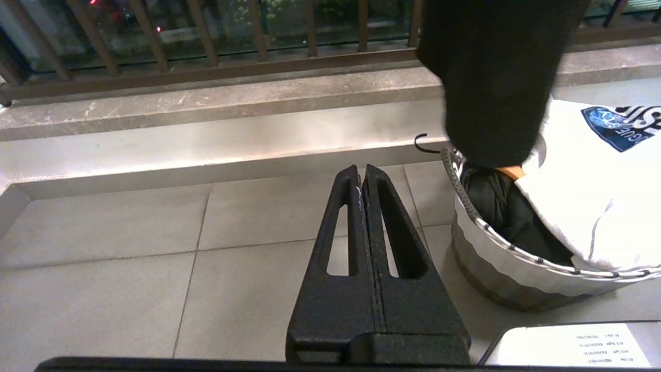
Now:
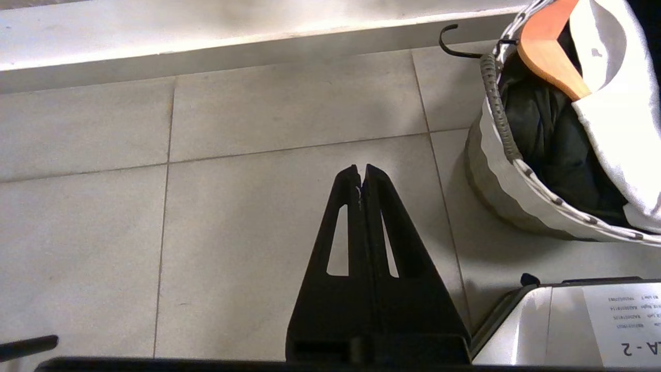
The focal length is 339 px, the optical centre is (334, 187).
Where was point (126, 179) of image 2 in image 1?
[158, 264]
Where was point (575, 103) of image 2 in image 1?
[516, 181]
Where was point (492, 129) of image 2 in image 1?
[458, 201]
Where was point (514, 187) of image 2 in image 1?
[484, 249]
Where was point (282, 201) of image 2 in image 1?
[293, 283]
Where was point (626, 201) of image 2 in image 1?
[571, 253]
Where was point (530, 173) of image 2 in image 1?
[487, 227]
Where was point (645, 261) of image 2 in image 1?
hidden
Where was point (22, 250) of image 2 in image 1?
[52, 326]
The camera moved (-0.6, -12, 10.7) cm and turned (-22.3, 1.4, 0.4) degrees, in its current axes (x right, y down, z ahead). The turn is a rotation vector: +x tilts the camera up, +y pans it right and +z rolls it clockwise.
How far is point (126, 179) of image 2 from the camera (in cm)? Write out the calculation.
Match in image 1: (158, 264)
Lens distortion: small
Without the rotation = (158, 264) rotated by (22.3, -1.4, -0.4) degrees = (150, 132)
Parallax in y = 132 - 179 = -47 px
Pixels from centre = 132 - 187 = -55 px
Depth = (focal length × move down - pixels from centre × move ahead) / parallax = (339 × (-12) - (-55) × 10.7) / (-47) = (-4068 - (-588.5)) / (-47) = -3479.5 / (-47) = 74.0 cm
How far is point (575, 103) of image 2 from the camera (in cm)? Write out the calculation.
Match in image 1: (516, 181)
Lens distortion: small
Without the rotation = (516, 181) rotated by (22.3, -1.4, -0.4) degrees = (520, 41)
Parallax in y = 41 - 103 = -62 px
Pixels from centre = 41 - 187 = -146 px
Depth = (focal length × move down - pixels from centre × move ahead) / parallax = (339 × (-12) - (-146) × 10.7) / (-62) = (-4068 - (-1562.2)) / (-62) = -2505.8 / (-62) = 40.4 cm
